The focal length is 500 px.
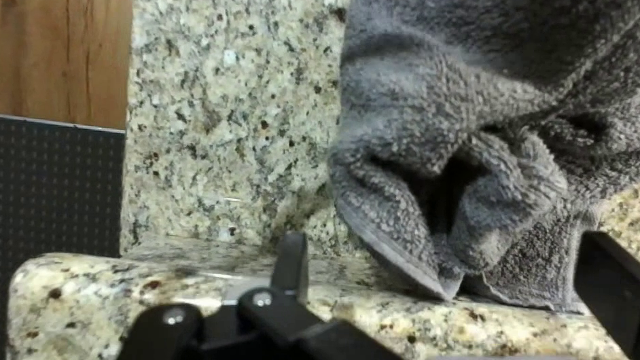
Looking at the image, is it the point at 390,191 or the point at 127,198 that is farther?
the point at 127,198

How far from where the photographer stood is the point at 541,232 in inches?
10.07

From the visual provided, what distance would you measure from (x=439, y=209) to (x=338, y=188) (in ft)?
0.182

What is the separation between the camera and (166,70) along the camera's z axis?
32.7cm

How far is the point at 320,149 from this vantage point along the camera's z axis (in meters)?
0.329

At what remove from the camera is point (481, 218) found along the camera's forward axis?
19.8cm

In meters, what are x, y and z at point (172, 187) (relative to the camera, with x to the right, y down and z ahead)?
(-0.097, 0.005, 0.337)

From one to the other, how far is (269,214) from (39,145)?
41.90 inches

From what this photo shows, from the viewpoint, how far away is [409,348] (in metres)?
0.224

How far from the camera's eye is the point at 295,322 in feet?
0.343

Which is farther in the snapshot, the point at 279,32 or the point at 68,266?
the point at 279,32

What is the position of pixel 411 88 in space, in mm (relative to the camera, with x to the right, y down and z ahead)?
(33, -33, 178)

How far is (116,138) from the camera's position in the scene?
119.5 cm

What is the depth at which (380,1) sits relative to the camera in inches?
8.29

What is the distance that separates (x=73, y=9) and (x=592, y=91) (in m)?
1.212

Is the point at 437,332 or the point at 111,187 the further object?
the point at 111,187

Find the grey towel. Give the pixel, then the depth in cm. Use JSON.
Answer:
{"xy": [484, 86], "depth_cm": 17.9}

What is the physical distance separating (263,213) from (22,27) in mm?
1097
